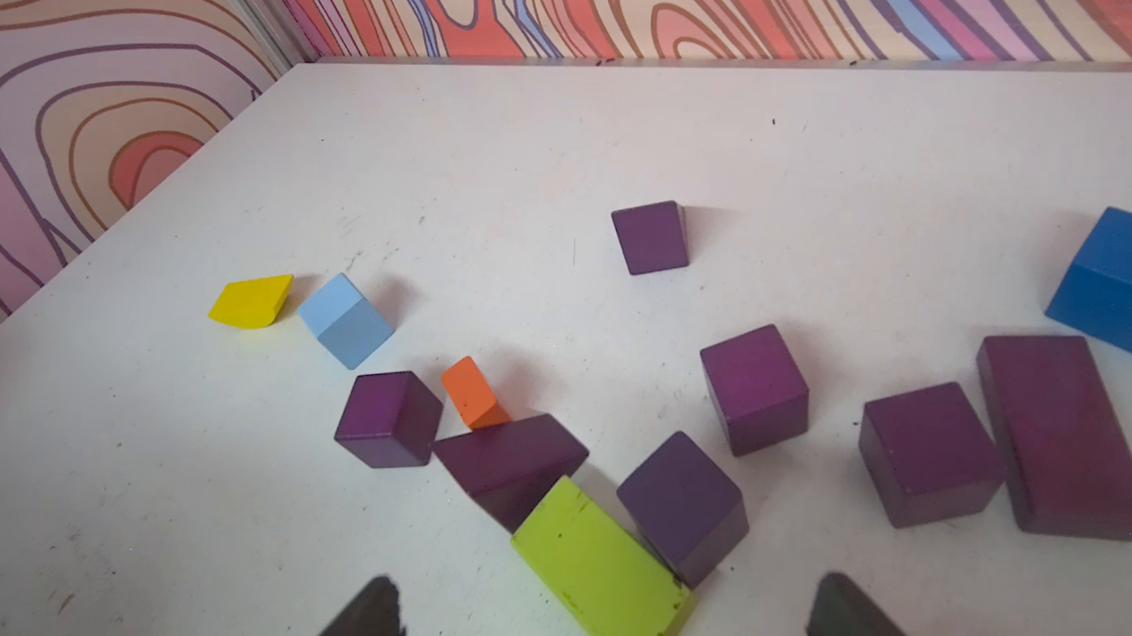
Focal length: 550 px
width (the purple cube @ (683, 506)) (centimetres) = 3.9
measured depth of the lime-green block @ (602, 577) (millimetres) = 184
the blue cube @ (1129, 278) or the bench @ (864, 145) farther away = bench
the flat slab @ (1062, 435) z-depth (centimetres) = 17.0
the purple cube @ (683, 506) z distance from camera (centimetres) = 17.5
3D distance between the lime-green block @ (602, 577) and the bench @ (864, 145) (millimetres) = 239
